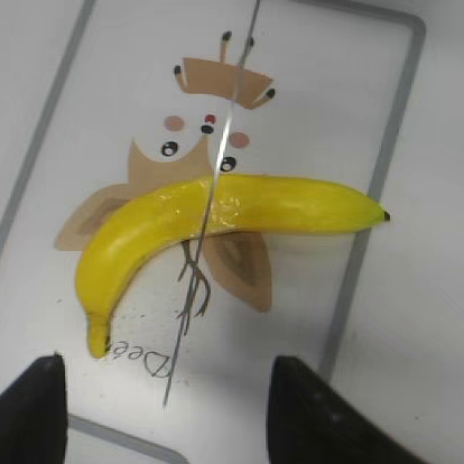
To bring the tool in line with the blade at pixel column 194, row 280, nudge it right.
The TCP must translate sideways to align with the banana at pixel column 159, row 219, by 0.2 centimeters to the left.
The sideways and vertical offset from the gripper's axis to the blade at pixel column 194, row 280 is 1.9 centimeters to the right and 6.1 centimeters down.
